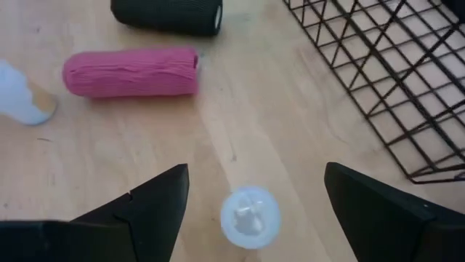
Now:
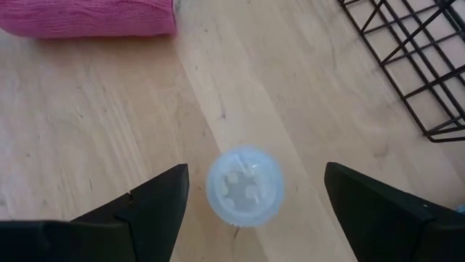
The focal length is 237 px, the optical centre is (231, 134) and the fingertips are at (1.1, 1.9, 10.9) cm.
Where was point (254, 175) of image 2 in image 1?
[259, 209]
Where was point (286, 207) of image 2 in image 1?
[286, 238]
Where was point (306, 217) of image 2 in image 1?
[303, 248]
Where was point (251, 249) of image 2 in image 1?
out of view
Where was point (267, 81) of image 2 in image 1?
[270, 130]
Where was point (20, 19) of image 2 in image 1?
[85, 86]
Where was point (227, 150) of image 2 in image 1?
[236, 187]
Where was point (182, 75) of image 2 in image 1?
[200, 124]
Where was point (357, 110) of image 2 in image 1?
[347, 154]
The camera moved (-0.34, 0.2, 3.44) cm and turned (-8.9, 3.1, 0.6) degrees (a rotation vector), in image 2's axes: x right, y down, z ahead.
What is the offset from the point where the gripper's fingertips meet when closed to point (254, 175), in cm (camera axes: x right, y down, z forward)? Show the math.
In image 1: (259, 209)
Lens distortion: small
With the camera's turn undone = (259, 209) rotated by (8.9, -3.1, -0.6) degrees = (246, 170)
Shift in x = 246 - 254 = -8 px, too small to triangulate
Depth ~ 12.2 cm
Right of the camera = (x - centre x) * depth / focal length = (254 - 231) * 12.2 / 237 = 1.2 cm
Down from the camera = (y - centre y) * depth / focal length = (175 - 134) * 12.2 / 237 = 2.1 cm
From the fingertips = (right, down, depth) - fingertips = (1.2, 2.1, 12.2) - (1.1, 1.9, 10.9) = (0.1, 0.2, 1.3) cm
Would closing now pinch that exact spot? maybe
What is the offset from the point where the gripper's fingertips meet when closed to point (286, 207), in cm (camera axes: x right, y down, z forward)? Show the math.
In image 1: (286, 238)
Lens distortion: small
With the camera's turn undone = (286, 238) rotated by (8.9, -3.1, -0.6) degrees = (271, 195)
Shift in x = 271 - 286 = -15 px
Pixels from centre = 271 - 231 = 40 px
Depth = (focal length * move right - pixels from centre * move ahead) / shift = (237 * (-0.34) - 40 * 3.44) / (-15) = (-80.58 - 137.6) / (-15) = -218.18 / (-15) = 14.5 cm
Right of the camera = (x - centre x) * depth / focal length = (286 - 231) * 14.5 / 237 = 3.4 cm
Down from the camera = (y - centre y) * depth / focal length = (207 - 134) * 14.5 / 237 = 4.5 cm
From the fingertips = (right, down, depth) - fingertips = (3.4, 4.5, 14.5) - (1.1, 1.9, 10.9) = (2.3, 2.6, 3.6) cm
Would closing now pinch that exact spot? no
